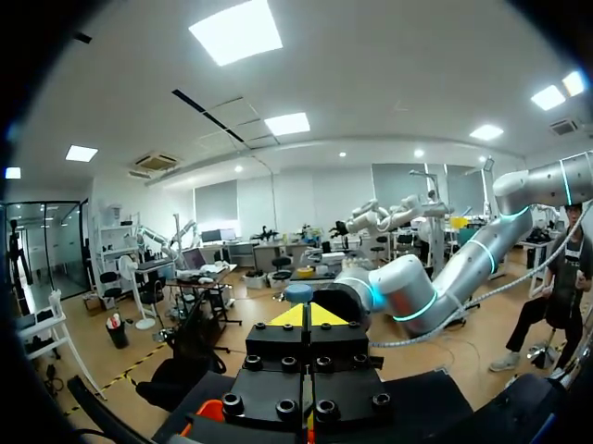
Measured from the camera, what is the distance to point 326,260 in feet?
5.69

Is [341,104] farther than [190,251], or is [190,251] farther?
[341,104]

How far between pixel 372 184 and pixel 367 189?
0.586 feet

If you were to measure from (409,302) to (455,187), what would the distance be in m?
6.03

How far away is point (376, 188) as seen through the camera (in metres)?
4.70

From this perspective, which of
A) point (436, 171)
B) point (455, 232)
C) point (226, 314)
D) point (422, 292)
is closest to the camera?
point (422, 292)

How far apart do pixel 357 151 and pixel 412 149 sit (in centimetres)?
122.1

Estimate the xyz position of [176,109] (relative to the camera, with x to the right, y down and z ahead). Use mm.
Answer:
(-1494, -1418, 1585)

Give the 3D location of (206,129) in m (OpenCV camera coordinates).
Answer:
(-1.433, -1.472, 2.309)

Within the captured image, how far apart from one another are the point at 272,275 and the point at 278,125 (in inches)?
95.39

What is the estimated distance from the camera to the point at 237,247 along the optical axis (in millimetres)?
5106

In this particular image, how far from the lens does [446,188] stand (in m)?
4.50

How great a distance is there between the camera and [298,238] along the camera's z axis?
166.29 inches

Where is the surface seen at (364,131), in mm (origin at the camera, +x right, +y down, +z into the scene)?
(1017, -1711, 2956)

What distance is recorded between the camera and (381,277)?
338 millimetres

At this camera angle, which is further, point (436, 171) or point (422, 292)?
point (436, 171)

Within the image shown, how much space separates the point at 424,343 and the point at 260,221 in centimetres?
453.2

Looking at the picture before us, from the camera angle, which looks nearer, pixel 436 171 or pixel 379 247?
pixel 379 247

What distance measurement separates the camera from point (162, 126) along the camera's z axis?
71.20 inches

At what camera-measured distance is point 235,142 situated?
118.75 inches

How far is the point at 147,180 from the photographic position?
12.297 ft

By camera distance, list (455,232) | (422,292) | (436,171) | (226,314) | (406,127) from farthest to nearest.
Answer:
(436,171), (455,232), (406,127), (226,314), (422,292)

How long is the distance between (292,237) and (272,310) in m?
1.98
